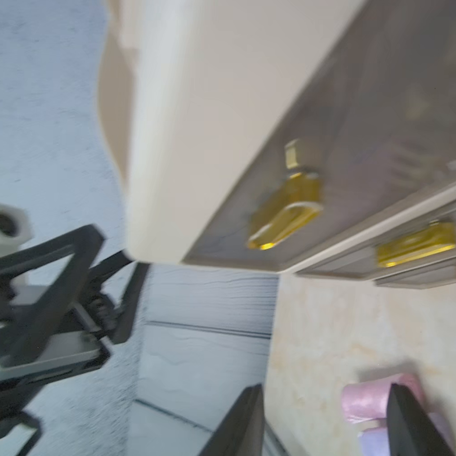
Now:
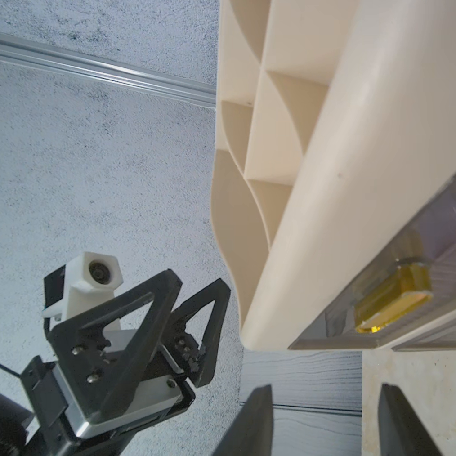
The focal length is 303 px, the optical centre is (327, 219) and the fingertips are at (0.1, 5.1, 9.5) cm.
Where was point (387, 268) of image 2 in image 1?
[277, 175]
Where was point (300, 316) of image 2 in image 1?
[188, 224]
